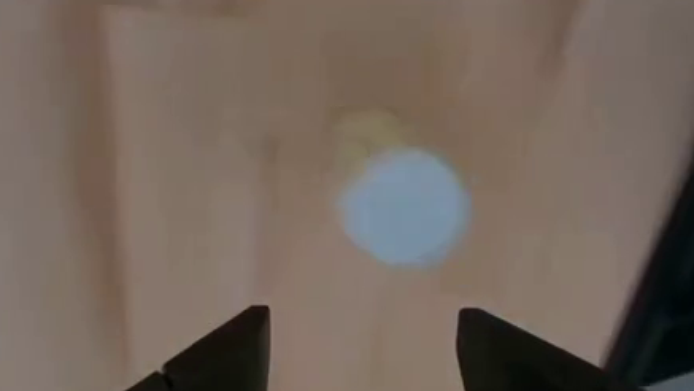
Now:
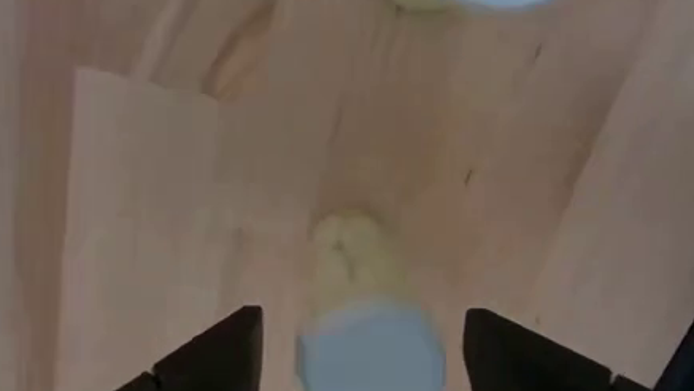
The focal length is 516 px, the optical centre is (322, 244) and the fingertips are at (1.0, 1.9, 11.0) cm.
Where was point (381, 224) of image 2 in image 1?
[393, 117]
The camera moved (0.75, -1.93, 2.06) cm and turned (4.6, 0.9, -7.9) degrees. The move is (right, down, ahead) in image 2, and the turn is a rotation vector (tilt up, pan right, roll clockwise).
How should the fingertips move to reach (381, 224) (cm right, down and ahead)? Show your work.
In image 1: (393, 117)
Lens distortion: small
With the camera's turn undone = (393, 117) rotated by (-4.6, -0.9, 7.9) degrees = (397, 170)
Parallax in y = 170 - 224 = -54 px
Pixels from centre = 170 - 244 = -74 px
Depth = (focal length × move down - pixels from centre × move ahead) / parallax = (516 × (-1.93) - (-74) × 2.06) / (-54) = (-995.88 - (-152.44)) / (-54) = -843.44 / (-54) = 15.6 cm
Right of the camera = (x - centre x) × depth / focal length = (381 - 322) × 15.6 / 516 = 1.8 cm
Down from the camera = (y - centre y) × depth / focal length = (224 - 244) × 15.6 / 516 = -0.6 cm
Offset = (right, down, depth) - fingertips = (1.8, -0.6, 15.6) - (1.0, 1.9, 11.0) = (0.8, -2.5, 4.6) cm
Would closing now pinch that exact spot? no
